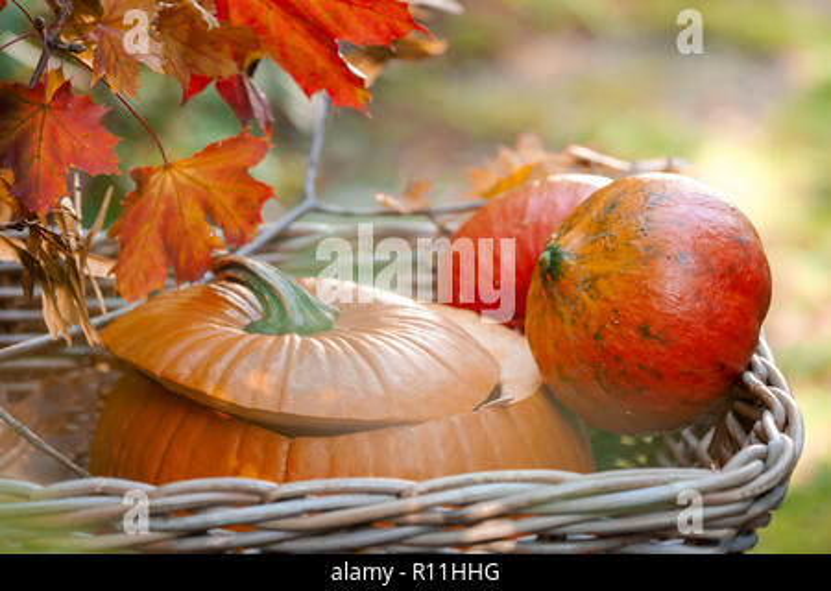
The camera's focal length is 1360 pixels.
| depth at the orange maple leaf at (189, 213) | 69.4 centimeters |
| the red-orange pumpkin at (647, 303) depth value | 66.7 centimeters |
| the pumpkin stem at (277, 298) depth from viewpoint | 72.1 centimeters |
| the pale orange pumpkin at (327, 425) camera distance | 66.0 centimeters |
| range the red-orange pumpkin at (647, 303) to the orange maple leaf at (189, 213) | 23.6 centimeters |
